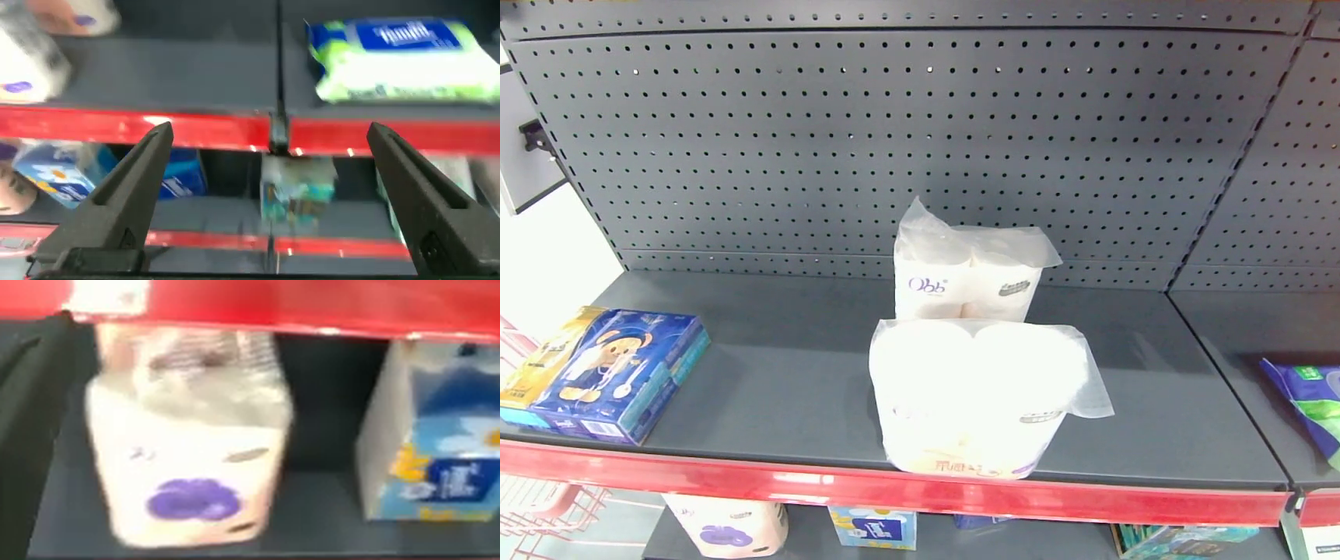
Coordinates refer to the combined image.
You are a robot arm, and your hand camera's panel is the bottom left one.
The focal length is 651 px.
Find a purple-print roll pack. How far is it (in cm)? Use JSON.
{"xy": [185, 445], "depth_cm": 52.8}
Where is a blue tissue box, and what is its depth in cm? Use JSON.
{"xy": [465, 435], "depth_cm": 55.8}
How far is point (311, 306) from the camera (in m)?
0.32
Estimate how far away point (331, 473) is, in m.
0.71
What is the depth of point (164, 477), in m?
0.56
